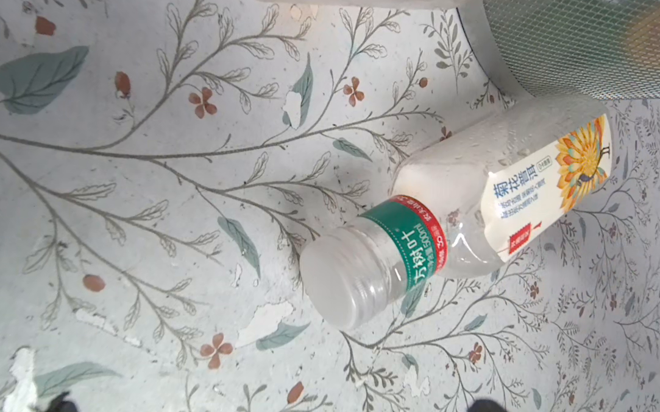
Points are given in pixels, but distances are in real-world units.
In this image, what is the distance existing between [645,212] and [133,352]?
58.1cm

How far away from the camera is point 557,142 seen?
9.02 inches

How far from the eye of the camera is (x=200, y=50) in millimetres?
164

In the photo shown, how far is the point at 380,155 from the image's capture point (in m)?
0.239

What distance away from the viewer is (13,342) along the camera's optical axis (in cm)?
13.1

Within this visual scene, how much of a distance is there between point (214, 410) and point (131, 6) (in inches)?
6.46

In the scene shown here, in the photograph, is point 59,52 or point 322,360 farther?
point 322,360

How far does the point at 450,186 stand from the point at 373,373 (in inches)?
4.62

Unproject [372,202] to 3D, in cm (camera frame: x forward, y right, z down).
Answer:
(23.7, 2.2, -0.2)

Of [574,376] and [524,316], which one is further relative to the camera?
[574,376]

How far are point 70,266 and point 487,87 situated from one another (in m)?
0.278

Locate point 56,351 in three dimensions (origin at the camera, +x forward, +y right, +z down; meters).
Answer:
(0.140, -0.100, 0.050)

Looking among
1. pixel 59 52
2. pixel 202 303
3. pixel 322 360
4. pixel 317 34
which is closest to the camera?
pixel 59 52

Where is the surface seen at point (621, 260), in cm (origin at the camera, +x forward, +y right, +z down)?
(49.4, 31.3, 5.4)

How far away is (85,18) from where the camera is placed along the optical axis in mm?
135

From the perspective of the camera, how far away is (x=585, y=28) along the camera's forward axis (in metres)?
0.238

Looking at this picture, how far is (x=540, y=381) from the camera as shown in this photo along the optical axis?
15.52 inches

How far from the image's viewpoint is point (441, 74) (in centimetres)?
26.6

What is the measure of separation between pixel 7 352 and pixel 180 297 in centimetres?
6.1

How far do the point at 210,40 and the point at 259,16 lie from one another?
0.027m

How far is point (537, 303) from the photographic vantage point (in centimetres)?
37.5

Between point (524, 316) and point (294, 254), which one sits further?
point (524, 316)

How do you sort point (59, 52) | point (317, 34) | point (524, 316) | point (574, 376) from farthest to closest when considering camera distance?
point (574, 376), point (524, 316), point (317, 34), point (59, 52)
